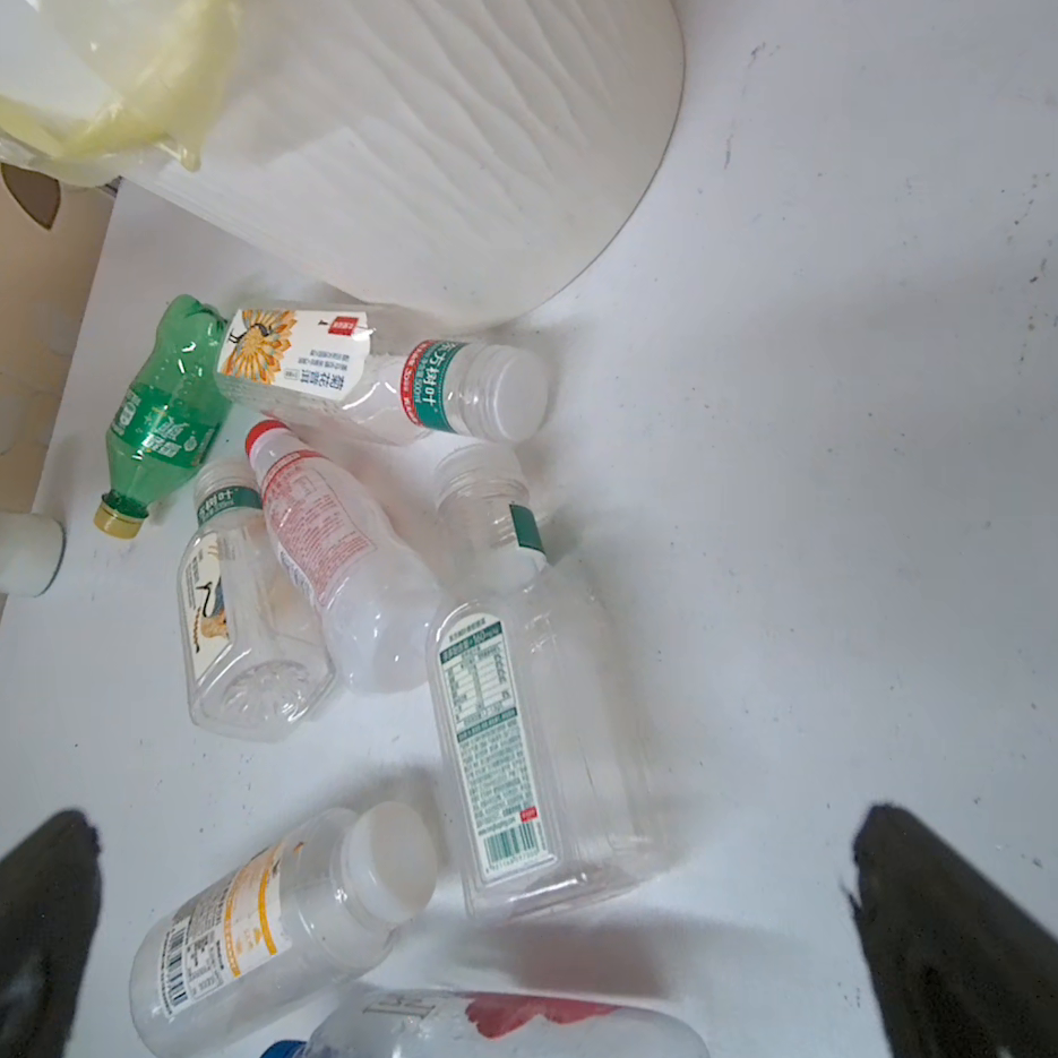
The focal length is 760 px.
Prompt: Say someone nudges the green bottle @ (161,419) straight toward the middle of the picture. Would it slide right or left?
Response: Right

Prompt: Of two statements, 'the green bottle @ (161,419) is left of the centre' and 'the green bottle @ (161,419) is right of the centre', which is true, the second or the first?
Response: The first

